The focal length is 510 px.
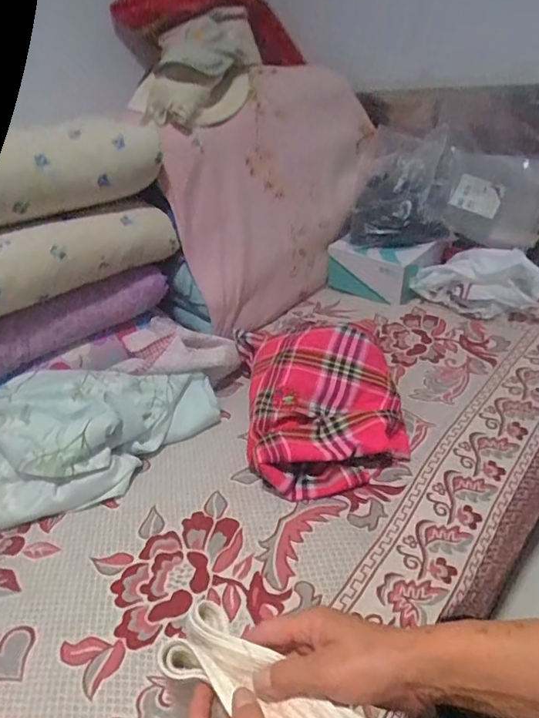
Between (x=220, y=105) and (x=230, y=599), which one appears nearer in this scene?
(x=230, y=599)

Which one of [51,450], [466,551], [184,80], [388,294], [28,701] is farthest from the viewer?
[388,294]

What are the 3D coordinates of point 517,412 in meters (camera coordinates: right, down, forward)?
(0.444, 0.096, 0.902)

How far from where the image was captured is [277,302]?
4.161 ft

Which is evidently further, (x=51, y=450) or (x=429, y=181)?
(x=429, y=181)

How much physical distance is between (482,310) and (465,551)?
62.0 centimetres

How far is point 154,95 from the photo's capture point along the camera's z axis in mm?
1088

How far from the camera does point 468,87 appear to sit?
114.1 centimetres

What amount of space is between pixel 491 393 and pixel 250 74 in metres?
0.877

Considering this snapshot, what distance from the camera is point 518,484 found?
0.792m

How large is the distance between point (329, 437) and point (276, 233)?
1.973ft

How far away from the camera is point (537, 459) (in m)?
0.834

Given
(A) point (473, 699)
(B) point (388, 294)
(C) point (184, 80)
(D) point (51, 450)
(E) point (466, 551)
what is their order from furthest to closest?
1. (B) point (388, 294)
2. (C) point (184, 80)
3. (D) point (51, 450)
4. (E) point (466, 551)
5. (A) point (473, 699)

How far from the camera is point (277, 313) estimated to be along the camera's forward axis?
1265 millimetres

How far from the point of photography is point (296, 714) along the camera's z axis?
352 millimetres

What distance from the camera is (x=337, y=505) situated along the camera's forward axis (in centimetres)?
76.5

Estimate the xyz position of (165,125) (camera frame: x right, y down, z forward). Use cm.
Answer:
(-21.0, -47.0, 102.3)

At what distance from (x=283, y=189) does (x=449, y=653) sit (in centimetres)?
105.4

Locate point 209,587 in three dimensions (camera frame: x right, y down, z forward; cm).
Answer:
(-8.0, 30.5, 67.4)

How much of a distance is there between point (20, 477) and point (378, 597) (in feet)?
1.854

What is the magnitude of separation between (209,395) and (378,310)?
51.4 centimetres

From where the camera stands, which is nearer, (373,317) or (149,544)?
(149,544)

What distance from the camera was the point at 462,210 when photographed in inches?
50.45
